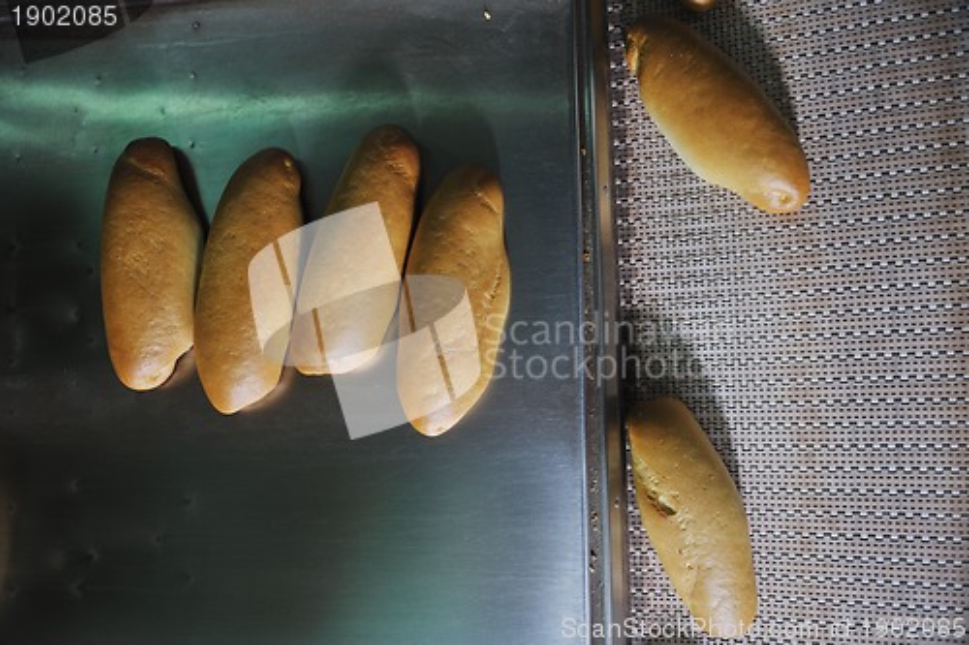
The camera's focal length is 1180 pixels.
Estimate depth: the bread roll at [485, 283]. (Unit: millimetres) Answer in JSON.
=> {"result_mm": 718}
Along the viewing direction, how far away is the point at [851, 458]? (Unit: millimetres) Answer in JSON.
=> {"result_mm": 715}
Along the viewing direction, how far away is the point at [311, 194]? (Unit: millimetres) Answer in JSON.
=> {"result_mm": 777}
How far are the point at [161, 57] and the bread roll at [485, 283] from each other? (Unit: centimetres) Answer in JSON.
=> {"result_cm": 29.0}
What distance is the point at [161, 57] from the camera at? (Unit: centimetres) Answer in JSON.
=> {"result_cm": 81.2}
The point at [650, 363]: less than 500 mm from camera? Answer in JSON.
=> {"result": false}
